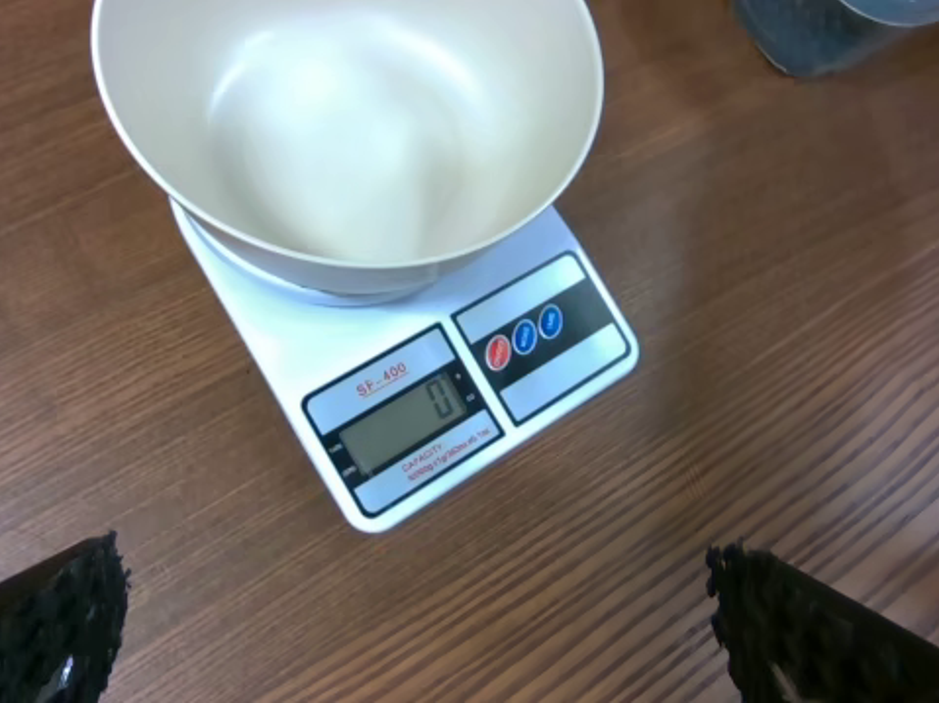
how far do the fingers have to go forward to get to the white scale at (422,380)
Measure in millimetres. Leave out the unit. 162
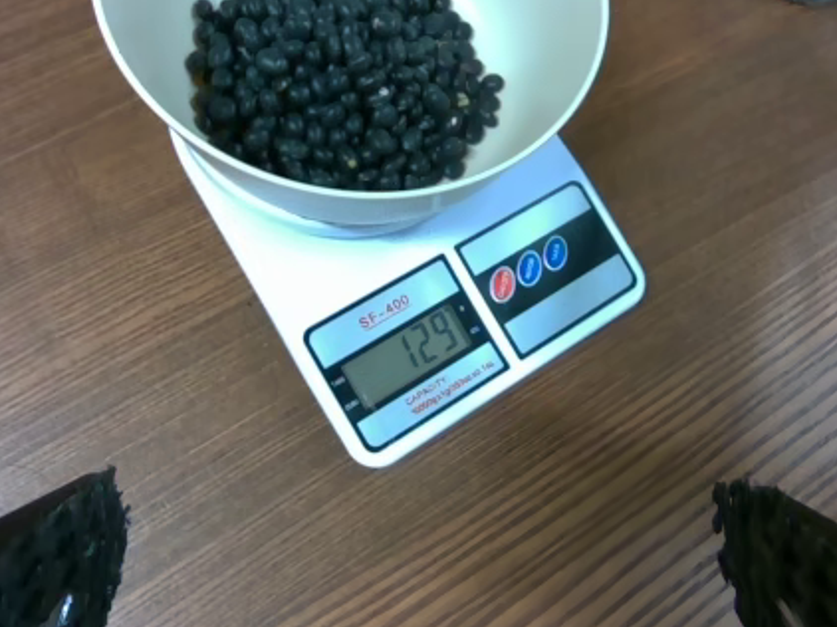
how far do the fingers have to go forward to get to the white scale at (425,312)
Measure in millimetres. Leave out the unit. 163
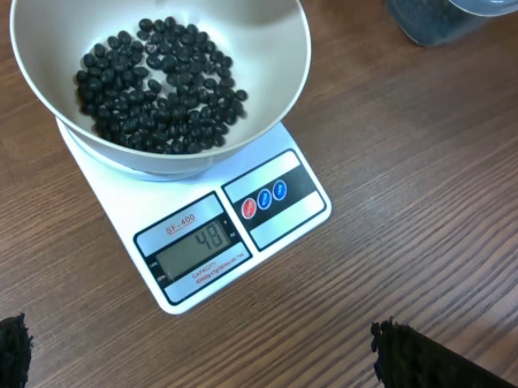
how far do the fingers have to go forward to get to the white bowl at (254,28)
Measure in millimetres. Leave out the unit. 222
